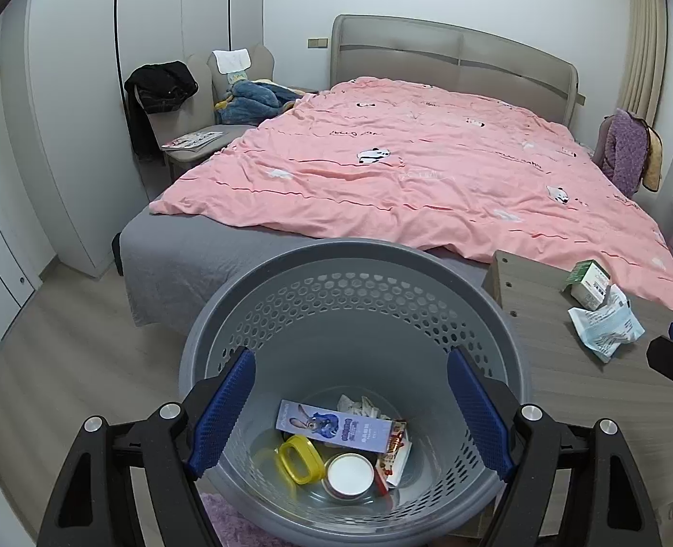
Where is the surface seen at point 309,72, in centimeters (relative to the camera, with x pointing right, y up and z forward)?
(-24.6, 168.4, 205.5)

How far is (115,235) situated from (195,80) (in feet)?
2.982

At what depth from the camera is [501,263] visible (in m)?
0.308

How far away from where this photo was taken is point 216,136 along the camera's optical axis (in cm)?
115.5

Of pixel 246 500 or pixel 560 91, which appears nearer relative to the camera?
pixel 246 500

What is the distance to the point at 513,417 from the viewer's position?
6.7 cm

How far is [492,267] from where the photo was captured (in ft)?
1.080

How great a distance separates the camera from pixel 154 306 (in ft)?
2.157

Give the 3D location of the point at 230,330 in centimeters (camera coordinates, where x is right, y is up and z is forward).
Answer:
(-9.2, -4.8, 23.9)

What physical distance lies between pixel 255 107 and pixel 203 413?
1497 millimetres

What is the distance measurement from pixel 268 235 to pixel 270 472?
1.363ft

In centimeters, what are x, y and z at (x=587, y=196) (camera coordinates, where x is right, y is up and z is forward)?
(83.3, 26.7, 69.5)

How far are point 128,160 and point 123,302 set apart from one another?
2.421 ft

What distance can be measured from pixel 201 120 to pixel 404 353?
1.548m

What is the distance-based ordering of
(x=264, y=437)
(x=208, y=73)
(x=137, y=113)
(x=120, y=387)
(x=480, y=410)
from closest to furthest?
1. (x=480, y=410)
2. (x=264, y=437)
3. (x=120, y=387)
4. (x=137, y=113)
5. (x=208, y=73)

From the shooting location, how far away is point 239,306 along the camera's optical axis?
247mm

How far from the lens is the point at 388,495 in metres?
0.293

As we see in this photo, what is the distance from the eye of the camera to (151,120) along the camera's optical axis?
1.095 metres

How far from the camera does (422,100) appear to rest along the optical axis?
1.491m

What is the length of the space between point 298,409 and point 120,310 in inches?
43.65

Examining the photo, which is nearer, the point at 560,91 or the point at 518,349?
the point at 518,349

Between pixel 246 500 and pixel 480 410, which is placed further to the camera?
pixel 246 500

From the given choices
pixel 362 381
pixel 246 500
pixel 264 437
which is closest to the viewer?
pixel 246 500
